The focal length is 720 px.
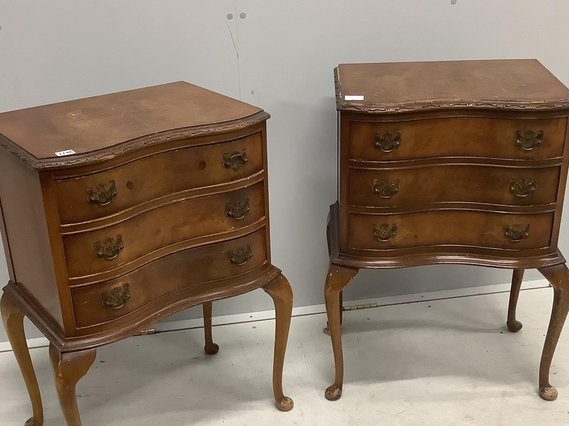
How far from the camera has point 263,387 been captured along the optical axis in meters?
2.57

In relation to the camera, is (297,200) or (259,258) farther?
(297,200)

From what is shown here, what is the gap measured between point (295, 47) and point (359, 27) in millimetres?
251

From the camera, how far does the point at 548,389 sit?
8.09ft

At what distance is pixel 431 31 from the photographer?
2.71m

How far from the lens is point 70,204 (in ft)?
5.82

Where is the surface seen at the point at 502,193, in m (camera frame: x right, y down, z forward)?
(0.67, -0.06, 2.22)

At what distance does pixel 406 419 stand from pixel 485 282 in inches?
38.2

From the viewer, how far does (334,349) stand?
2425 millimetres

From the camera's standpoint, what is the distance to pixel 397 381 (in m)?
2.58

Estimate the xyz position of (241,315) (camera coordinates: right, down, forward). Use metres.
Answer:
(-0.18, 0.43, 2.99)

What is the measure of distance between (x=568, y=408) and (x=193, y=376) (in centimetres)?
132

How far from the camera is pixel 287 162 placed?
109 inches

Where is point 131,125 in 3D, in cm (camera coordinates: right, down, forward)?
(-41, -23, 193)

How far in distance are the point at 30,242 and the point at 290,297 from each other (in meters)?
0.82

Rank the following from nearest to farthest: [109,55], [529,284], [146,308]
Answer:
[146,308], [109,55], [529,284]

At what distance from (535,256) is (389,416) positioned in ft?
2.36

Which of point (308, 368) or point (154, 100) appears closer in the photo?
point (154, 100)

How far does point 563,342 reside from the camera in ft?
9.15

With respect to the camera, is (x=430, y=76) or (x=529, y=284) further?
(x=529, y=284)

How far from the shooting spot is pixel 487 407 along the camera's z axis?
7.99 ft

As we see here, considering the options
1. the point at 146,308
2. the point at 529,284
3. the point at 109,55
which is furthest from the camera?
the point at 529,284

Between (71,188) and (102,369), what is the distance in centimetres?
115
